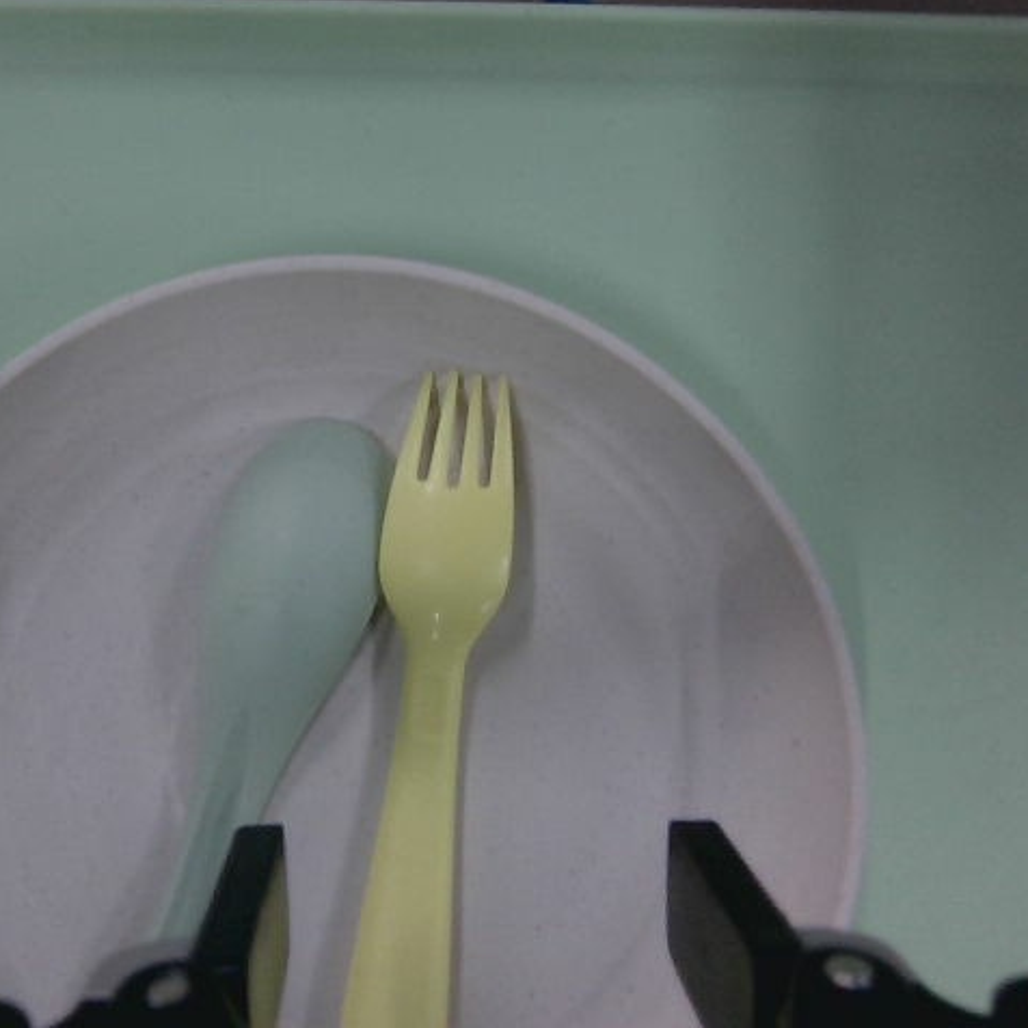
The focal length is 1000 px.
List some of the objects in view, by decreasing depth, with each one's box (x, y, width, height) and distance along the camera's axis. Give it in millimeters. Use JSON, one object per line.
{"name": "green plastic spoon", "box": [164, 419, 227, 518], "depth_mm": 203}
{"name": "yellow plastic fork", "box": [343, 374, 171, 654], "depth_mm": 195}

